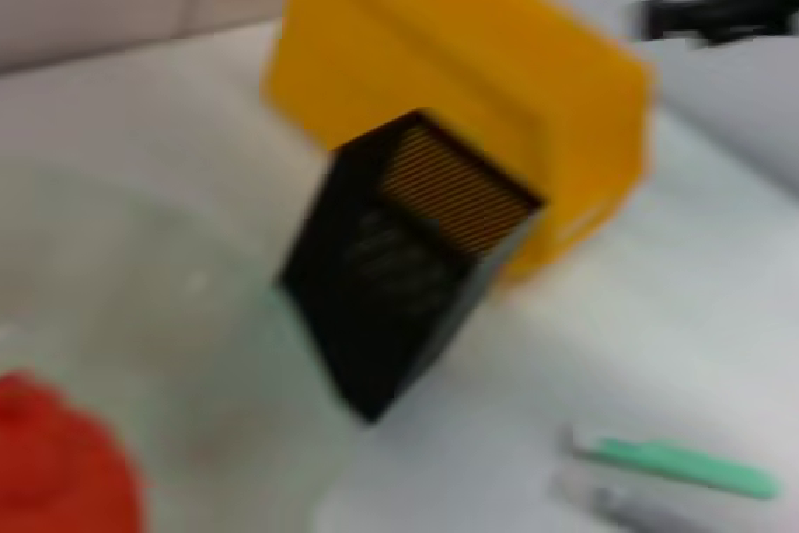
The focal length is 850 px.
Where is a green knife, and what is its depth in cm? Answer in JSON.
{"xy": [676, 466], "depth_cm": 42.2}
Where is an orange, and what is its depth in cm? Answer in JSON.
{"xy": [28, 463], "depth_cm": 22.9}
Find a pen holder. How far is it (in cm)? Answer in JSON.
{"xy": [403, 251], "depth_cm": 32.7}
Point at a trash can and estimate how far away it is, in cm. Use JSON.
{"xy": [464, 98], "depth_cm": 43.4}
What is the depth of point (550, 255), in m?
0.476
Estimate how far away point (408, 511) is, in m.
0.349
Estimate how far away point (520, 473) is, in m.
0.390
